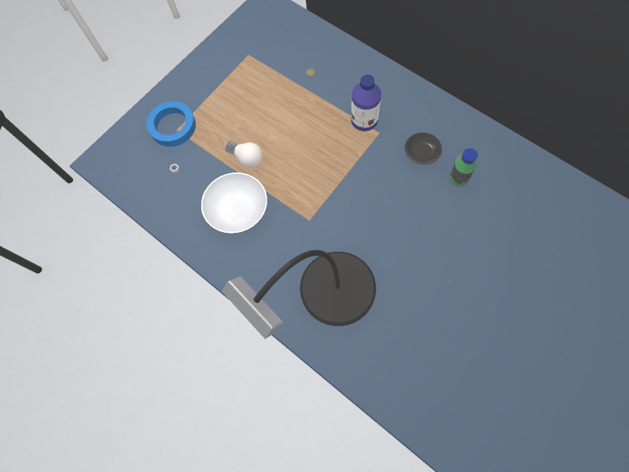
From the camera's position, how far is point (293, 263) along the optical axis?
0.654 m

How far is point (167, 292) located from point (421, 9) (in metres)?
1.247

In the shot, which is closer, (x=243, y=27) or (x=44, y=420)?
(x=243, y=27)

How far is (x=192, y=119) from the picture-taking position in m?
1.148

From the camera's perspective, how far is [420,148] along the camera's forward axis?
3.655 feet

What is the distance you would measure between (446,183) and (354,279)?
0.306 metres

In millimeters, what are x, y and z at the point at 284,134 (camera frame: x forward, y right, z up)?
(1149, -71, 238)

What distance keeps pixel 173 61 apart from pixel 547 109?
159.1cm

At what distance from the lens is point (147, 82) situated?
213.4 centimetres

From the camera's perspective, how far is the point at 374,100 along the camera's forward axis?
3.431 ft

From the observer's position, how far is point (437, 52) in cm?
134.1

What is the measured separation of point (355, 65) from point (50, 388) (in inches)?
57.68

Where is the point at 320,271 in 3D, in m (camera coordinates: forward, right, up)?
(1.008, 0.012, -0.073)

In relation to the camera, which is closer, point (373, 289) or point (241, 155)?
point (373, 289)

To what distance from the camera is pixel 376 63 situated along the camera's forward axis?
1209mm

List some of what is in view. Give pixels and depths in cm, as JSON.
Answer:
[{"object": "bulb", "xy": [245, 153], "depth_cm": 107.6}]

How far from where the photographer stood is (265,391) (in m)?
1.653

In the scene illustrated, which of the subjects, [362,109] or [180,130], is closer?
[362,109]
